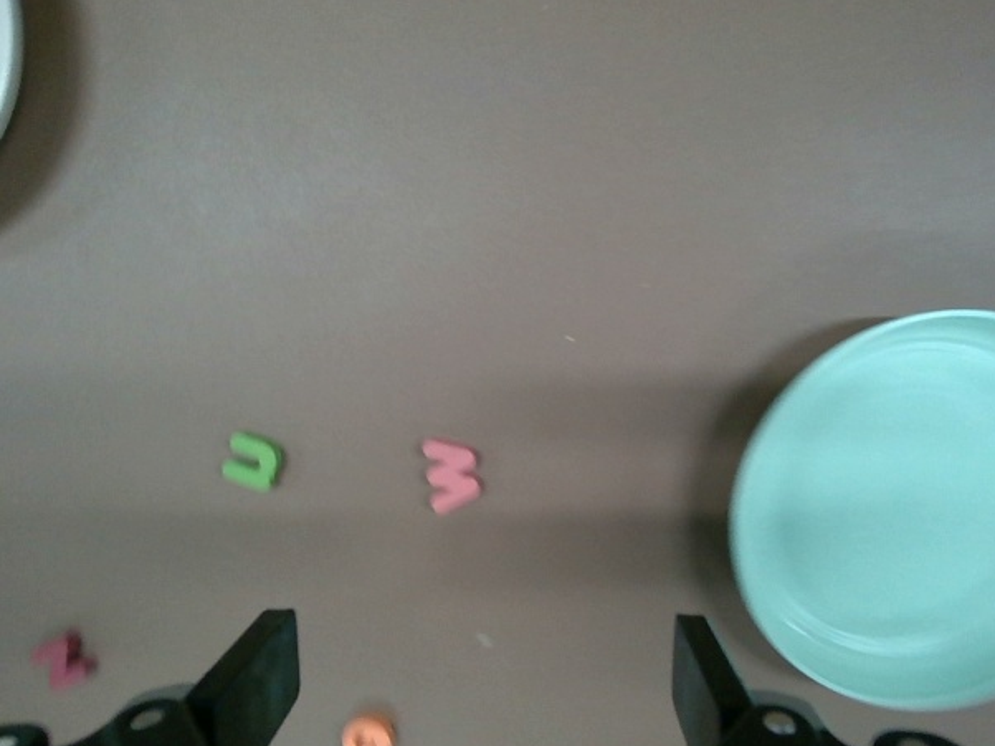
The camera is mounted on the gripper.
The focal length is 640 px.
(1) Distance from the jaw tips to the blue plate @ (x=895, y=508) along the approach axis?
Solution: Close to 6.0 in.
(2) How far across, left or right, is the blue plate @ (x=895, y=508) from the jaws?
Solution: 7.6 in right, more or less.
